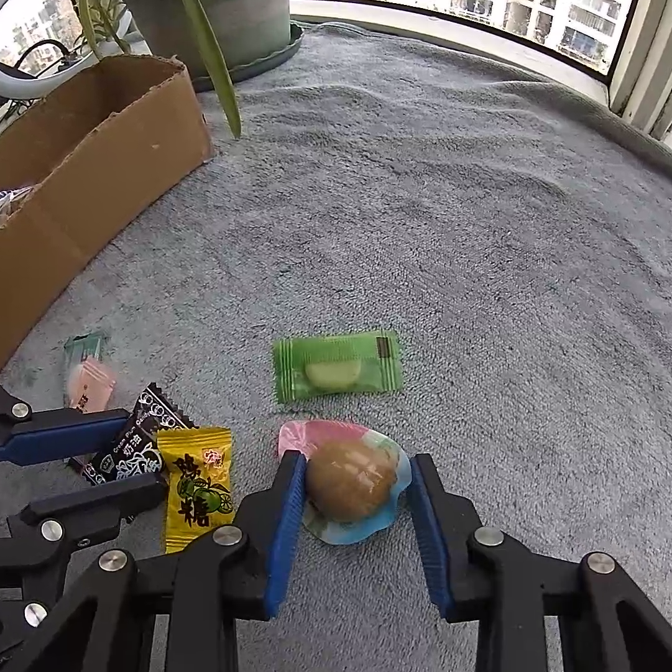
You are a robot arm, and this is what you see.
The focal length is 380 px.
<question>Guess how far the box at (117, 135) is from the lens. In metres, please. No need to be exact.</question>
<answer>About 0.13 metres from the camera.</answer>
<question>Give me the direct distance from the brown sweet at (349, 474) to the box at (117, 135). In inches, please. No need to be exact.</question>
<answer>My estimate is 7 inches.</answer>
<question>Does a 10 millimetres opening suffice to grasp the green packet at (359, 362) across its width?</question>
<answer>No.</answer>
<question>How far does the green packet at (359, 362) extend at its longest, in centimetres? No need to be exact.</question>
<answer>Estimated 5 centimetres.</answer>
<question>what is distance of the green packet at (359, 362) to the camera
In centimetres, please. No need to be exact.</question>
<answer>The camera is 14 centimetres from the green packet at (359, 362).</answer>
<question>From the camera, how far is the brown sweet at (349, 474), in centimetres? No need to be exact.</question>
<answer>It's roughly 11 centimetres from the lens.</answer>
